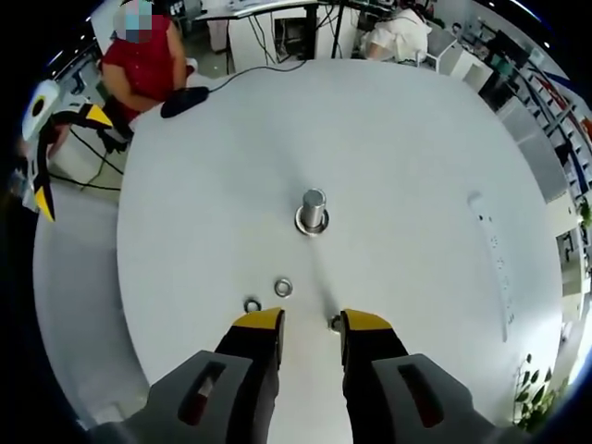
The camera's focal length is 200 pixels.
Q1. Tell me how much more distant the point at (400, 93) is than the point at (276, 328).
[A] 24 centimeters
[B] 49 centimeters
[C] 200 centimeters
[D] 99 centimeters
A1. [A]

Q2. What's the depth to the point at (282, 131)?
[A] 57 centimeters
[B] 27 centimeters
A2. [B]

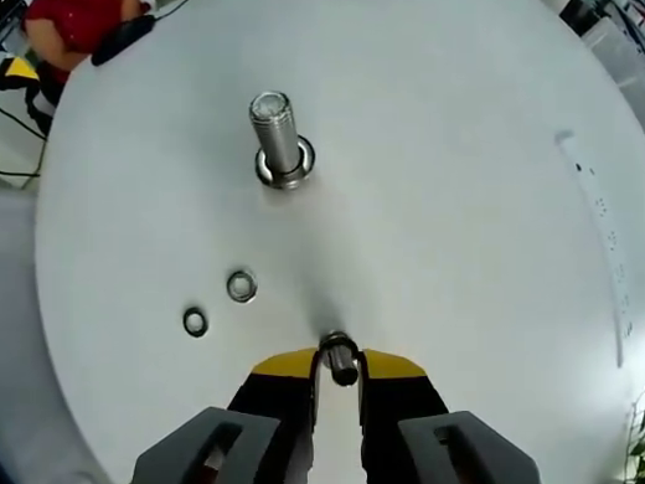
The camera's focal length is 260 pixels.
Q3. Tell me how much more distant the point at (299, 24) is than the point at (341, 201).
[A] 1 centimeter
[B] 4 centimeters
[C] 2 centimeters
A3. [B]

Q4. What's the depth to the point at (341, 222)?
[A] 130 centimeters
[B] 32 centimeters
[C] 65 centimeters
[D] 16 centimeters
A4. [D]

